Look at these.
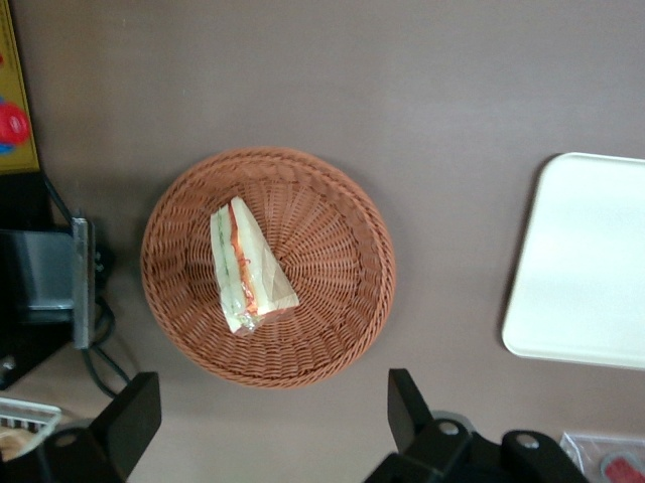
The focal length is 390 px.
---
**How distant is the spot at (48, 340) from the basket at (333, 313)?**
339mm

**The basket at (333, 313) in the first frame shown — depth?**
492mm

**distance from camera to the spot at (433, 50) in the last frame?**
431mm

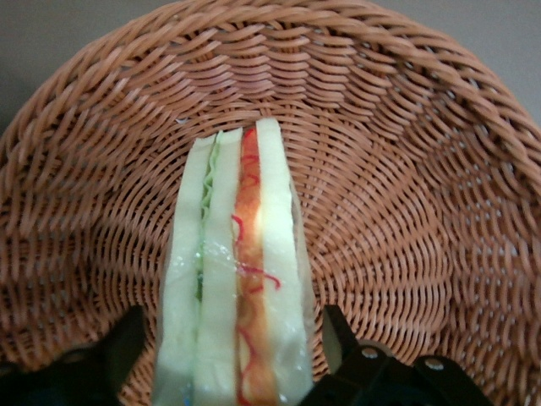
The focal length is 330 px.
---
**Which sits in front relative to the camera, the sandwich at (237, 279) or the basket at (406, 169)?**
the sandwich

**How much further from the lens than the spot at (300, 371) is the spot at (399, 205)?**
76mm

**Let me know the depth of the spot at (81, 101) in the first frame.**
454mm

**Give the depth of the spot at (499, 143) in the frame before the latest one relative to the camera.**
453mm

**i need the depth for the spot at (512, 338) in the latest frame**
169mm

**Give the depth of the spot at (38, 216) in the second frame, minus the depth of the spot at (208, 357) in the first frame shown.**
-322mm

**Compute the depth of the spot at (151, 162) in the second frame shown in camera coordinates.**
185mm

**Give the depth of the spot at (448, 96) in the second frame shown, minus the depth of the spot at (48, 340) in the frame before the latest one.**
-311mm

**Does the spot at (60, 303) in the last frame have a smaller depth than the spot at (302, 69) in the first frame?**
yes

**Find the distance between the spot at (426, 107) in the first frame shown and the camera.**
446mm

